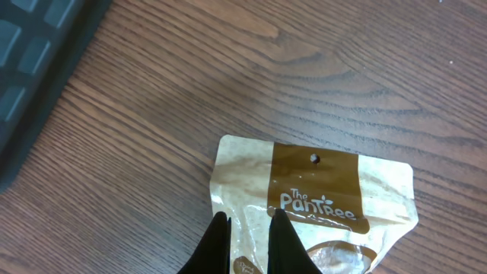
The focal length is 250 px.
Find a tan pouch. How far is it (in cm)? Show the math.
Position in the image: (342, 192)
Edges: (212, 204), (414, 204)
Span in pixels = 414 − 212 = 202 px
Actual span ≈ 15.4 cm
Distance = focal length × actual span / span in pixels = 250 × 15.4 / 202 = 19.1 cm
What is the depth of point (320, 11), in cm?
20.6
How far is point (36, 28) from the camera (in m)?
0.15
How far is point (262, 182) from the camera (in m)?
0.18
